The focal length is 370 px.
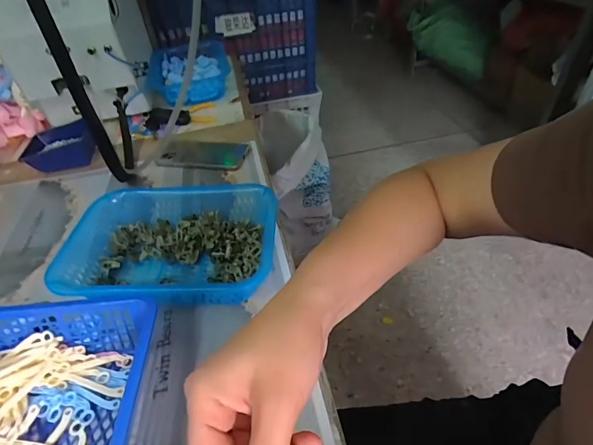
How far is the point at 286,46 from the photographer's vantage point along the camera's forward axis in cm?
130.0

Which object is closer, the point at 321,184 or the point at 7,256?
the point at 7,256

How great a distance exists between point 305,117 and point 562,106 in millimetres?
1036

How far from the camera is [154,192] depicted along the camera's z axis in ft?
1.721

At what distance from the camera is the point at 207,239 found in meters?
0.508

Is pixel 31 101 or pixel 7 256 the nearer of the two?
pixel 7 256

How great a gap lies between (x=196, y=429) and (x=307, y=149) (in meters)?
0.892

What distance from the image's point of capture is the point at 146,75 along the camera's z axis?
2.567 feet

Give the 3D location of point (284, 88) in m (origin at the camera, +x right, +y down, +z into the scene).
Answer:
(-0.045, -0.508, 1.412)

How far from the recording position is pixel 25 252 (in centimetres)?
53.3

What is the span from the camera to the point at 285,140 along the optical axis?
1.210 metres

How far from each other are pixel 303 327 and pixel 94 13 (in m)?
0.712

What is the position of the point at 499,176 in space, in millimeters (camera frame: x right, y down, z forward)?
(150, -34, 276)

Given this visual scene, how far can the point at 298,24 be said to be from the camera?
3.973ft

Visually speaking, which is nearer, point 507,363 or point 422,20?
point 507,363

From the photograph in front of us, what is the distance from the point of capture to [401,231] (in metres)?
0.335

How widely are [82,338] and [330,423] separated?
276mm

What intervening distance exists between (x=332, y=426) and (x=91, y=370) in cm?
25.2

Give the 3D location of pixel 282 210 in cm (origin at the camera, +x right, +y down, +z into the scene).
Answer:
(-4.4, -3.6, 114.1)

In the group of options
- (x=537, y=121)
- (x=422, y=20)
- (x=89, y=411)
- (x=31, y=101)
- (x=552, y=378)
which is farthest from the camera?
(x=422, y=20)

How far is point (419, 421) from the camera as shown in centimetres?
47.5

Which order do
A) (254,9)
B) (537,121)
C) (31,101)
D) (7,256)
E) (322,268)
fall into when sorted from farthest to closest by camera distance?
(537,121), (254,9), (31,101), (7,256), (322,268)

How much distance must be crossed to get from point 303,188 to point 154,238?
2.063 feet
